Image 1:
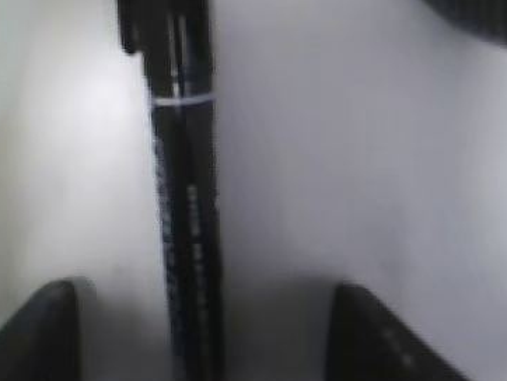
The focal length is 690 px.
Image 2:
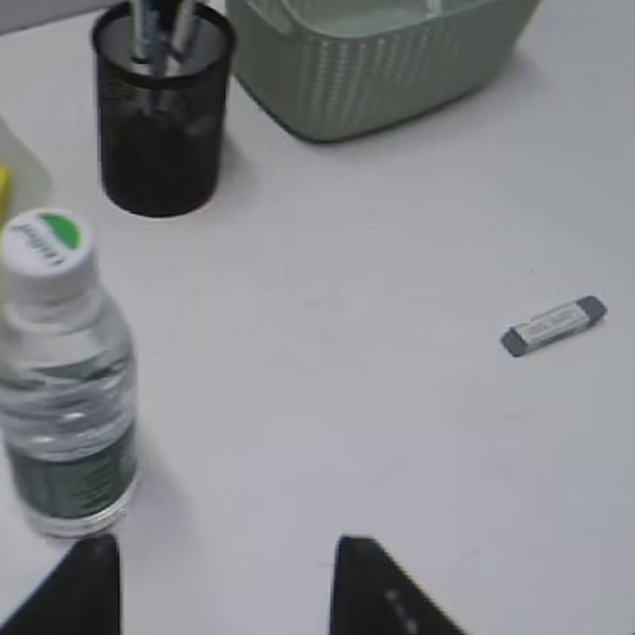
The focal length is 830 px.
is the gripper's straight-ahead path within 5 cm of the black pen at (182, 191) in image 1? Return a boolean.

true

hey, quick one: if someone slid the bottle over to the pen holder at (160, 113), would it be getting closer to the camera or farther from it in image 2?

farther

